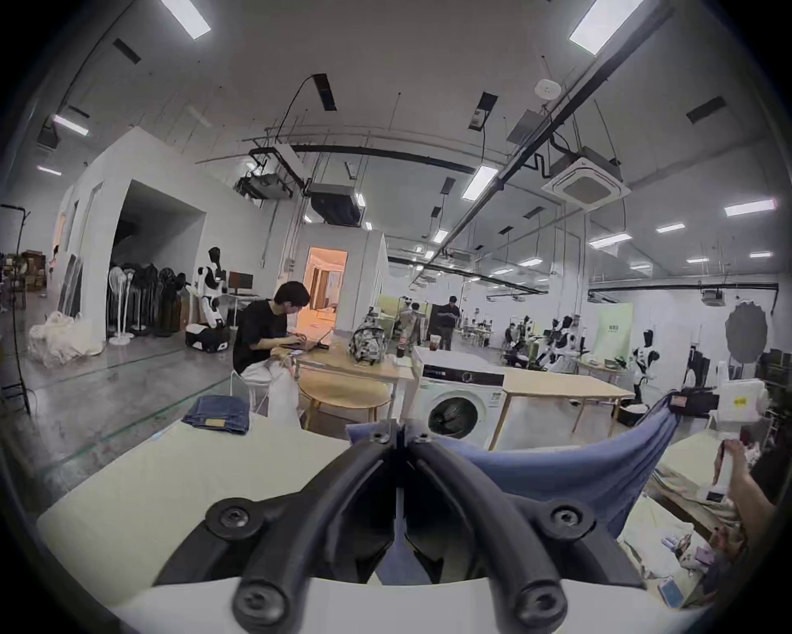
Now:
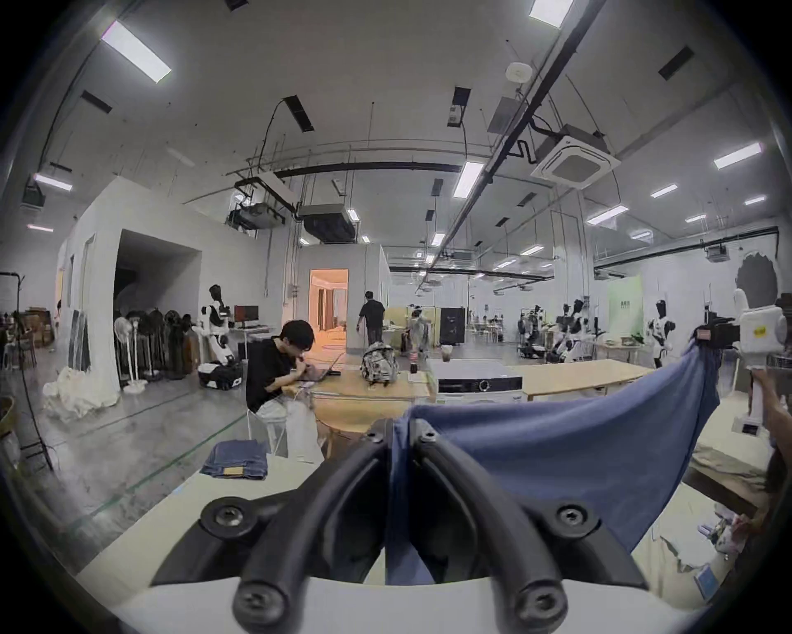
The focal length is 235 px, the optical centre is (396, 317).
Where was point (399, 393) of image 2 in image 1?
[385, 373]
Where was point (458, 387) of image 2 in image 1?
[442, 375]
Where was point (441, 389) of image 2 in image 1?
[425, 374]
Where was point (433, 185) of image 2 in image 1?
[444, 182]
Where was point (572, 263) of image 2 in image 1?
[568, 282]
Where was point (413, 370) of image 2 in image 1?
[400, 355]
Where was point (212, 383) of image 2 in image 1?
[198, 344]
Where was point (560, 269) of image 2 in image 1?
[555, 285]
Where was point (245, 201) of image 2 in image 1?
[257, 169]
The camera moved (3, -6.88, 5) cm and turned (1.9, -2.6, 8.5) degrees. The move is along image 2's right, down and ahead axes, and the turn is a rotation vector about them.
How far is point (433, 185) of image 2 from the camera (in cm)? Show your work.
Match in image 1: (444, 182)
Lens distortion: too large to triangulate
Estimated depth ≈ 659.0 cm
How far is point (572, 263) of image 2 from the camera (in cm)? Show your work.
Match in image 1: (568, 282)
Lens distortion: too large to triangulate
Estimated depth ≈ 541.2 cm
